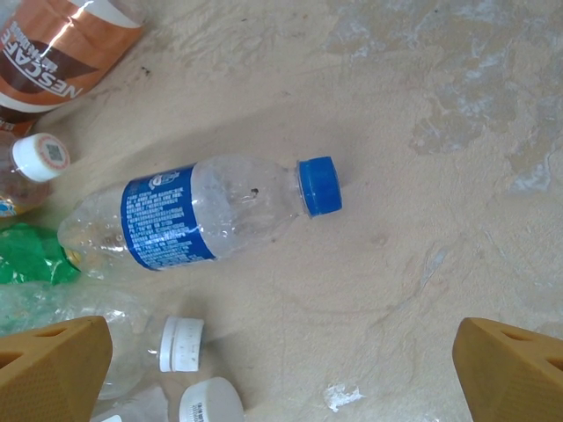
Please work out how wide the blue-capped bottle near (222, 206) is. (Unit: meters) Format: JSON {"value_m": 0.051}
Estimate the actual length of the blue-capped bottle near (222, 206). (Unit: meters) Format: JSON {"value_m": 0.154}
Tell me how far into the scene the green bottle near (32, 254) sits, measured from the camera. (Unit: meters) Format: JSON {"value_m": 0.229}
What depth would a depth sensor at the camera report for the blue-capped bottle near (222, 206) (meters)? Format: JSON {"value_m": 0.172}
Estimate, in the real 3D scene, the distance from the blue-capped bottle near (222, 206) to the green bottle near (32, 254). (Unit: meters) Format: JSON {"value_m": 0.151}
